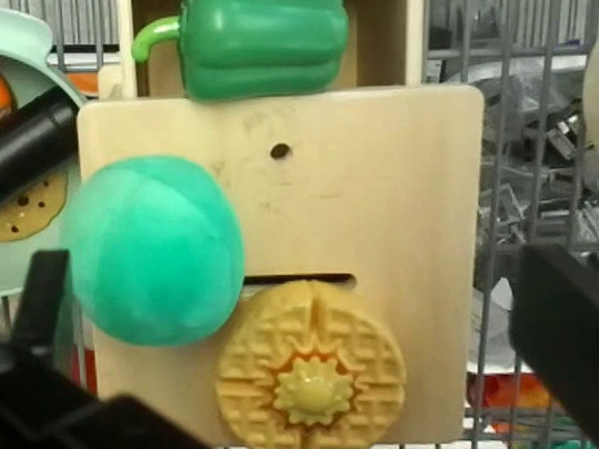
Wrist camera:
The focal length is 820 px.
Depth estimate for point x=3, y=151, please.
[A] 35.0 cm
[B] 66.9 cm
A

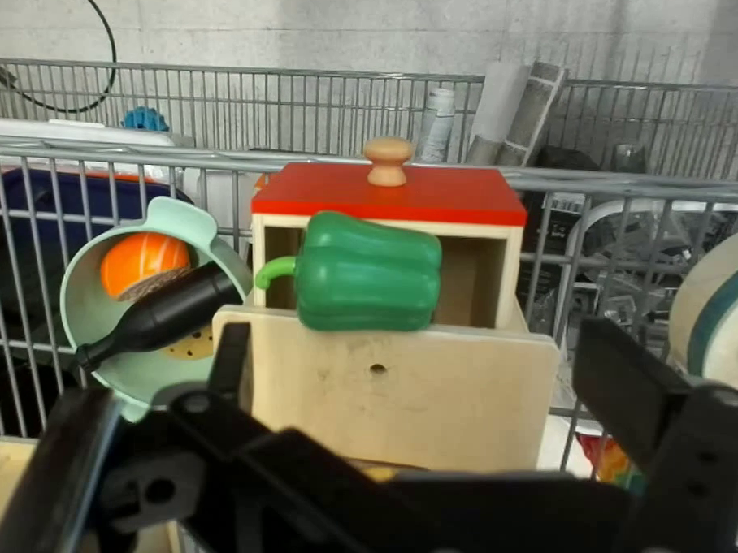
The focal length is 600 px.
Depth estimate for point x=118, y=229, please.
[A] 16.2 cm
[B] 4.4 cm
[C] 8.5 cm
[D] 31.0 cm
D

